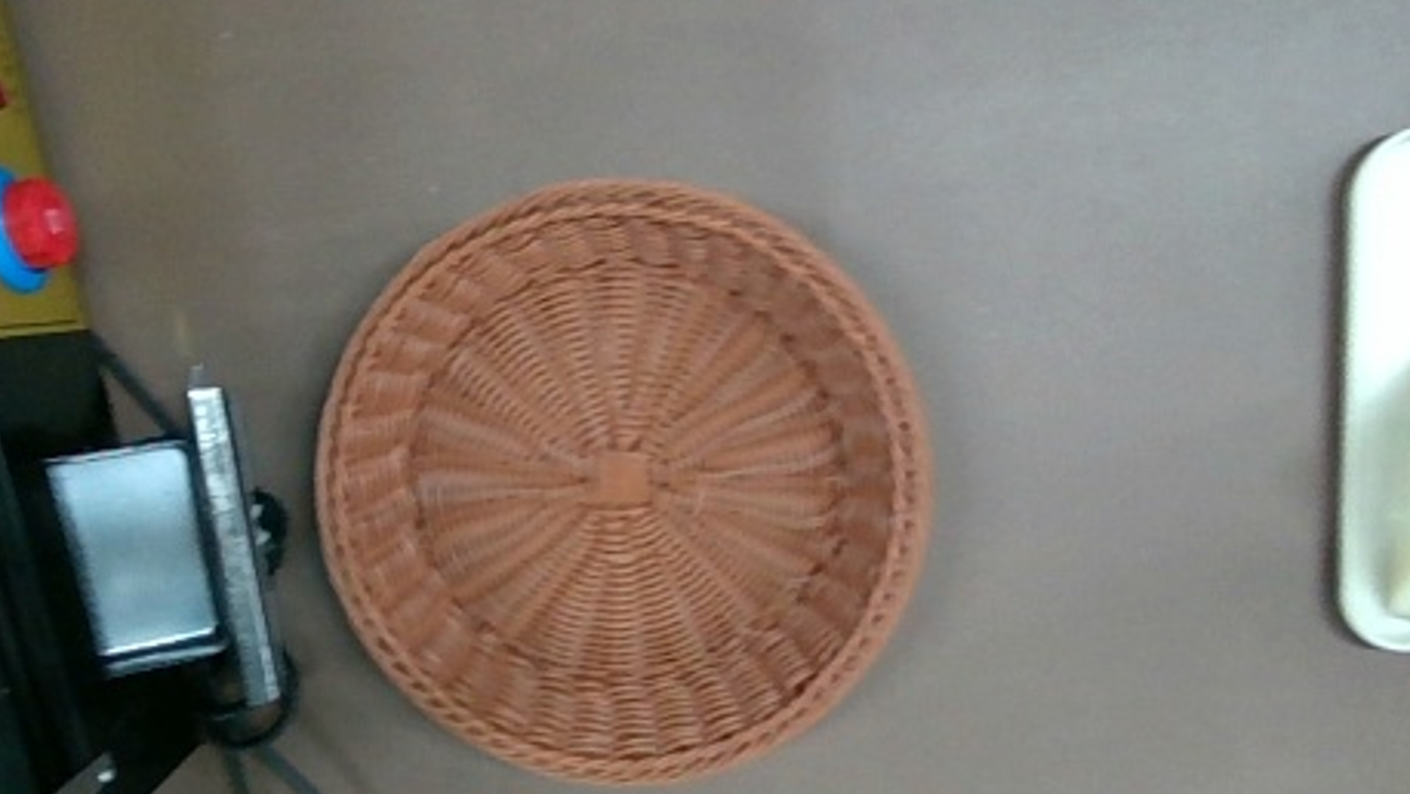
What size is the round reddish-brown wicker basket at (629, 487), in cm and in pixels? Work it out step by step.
True size ≈ 29.0 cm
Edges: (318, 483), (928, 483)
Apparent size = 928 − 318 = 610 px
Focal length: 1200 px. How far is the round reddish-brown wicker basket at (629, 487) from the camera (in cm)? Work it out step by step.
Depth = focal length × true size ÷ apparent size = 1200 × 29.0 ÷ 610 = 57.0 cm
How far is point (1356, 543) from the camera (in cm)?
61.3
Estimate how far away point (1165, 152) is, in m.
0.588
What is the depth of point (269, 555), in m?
0.617
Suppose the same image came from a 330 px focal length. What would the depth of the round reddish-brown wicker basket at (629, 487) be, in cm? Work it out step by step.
Depth = focal length × true size ÷ apparent size = 330 × 29.0 ÷ 610 = 15.7 cm
